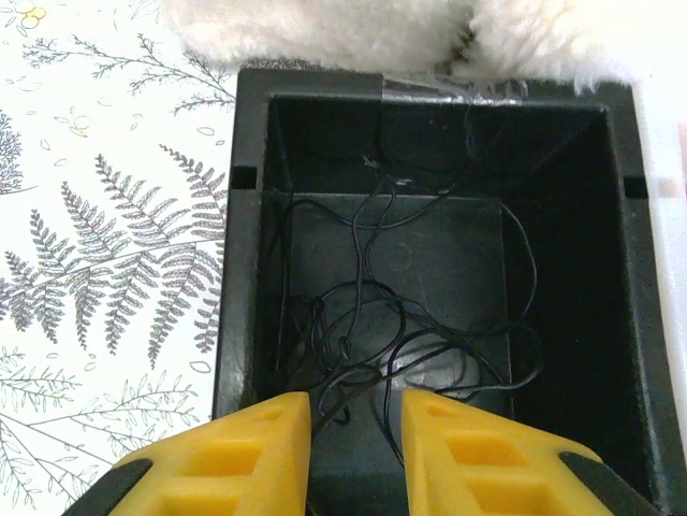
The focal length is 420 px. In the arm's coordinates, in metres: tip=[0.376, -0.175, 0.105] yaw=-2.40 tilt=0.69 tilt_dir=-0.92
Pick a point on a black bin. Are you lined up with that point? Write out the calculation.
Black bin: at (249, 215)
Where the gripper would land if lowered vertically: (338, 387)
Error right in the image ≈ -0.027 m
Error up in the image ≈ 0.049 m
Image right, in the arm's axes = (cos(yaw), sin(yaw)) = (cos(-2.40), sin(-2.40)) = (-0.737, -0.675)
Image up, in the arm's axes = (-sin(yaw), cos(yaw)) = (0.675, -0.737)
Move = error right × image right + error up × image up = -0.027 × (-0.737, -0.675) + 0.049 × (0.675, -0.737) = (0.053, -0.018) m
Target = tip + move = (0.376, -0.175) + (0.053, -0.018) = (0.429, -0.193) m
Length of the move = √(0.053² + (-0.018)²) = 0.056 m
Lined up (within 0.02 m)? 0.056 ≥ 0.02, so no
